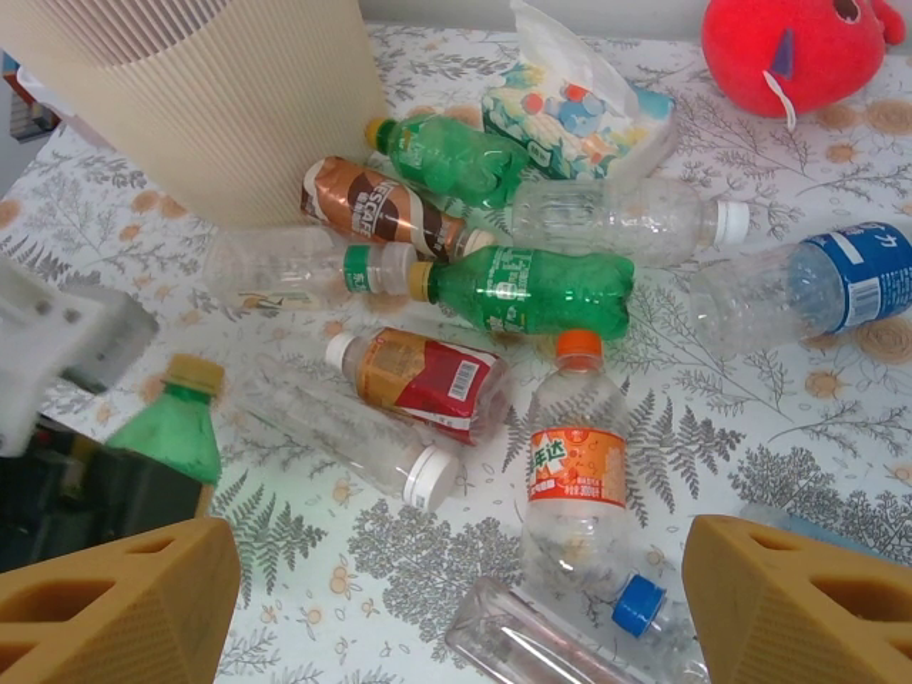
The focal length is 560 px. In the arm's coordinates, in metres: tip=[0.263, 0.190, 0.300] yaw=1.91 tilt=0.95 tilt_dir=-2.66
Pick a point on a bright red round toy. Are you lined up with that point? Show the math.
Bright red round toy: pixel (787, 57)
Spot straight below the gripper: (553, 606)
Gap right in the image ≈ 0.195 m
Gap up in the image ≈ 0.342 m
Image right, in the arm's axes = (cos(yaw), sin(yaw)) = (cos(1.91), sin(1.91)) = (-0.333, 0.943)
Image up, in the arm's axes = (-sin(yaw), cos(yaw)) = (-0.943, -0.333)
Move = gap right × image right + gap up × image up = 0.195 × (-0.333, 0.943) + 0.342 × (-0.943, -0.333) = (-0.387, 0.070) m
Target = tip + move = (0.263, 0.190) + (-0.387, 0.070) = (-0.124, 0.260) m
Distance to move = √((-0.387)² + 0.070²) = 0.393 m
Lined up (within 0.02 m)? 0.393 ≥ 0.02, so no
